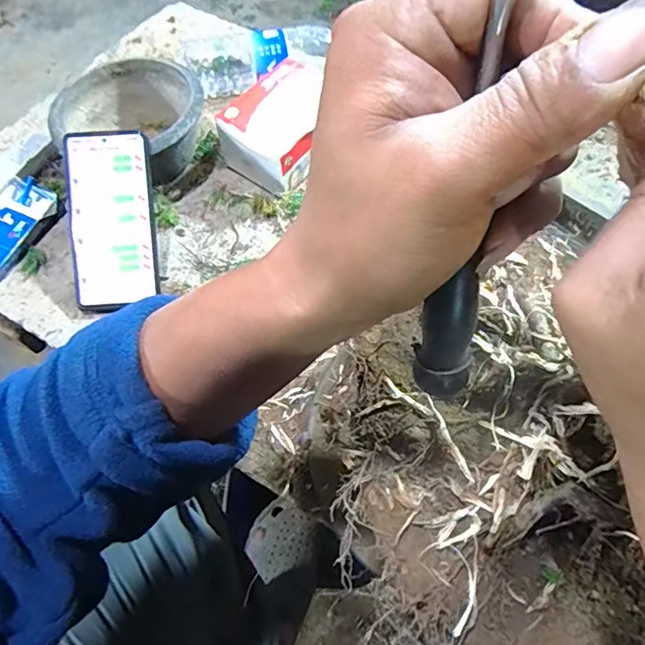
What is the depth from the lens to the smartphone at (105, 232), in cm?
48.7
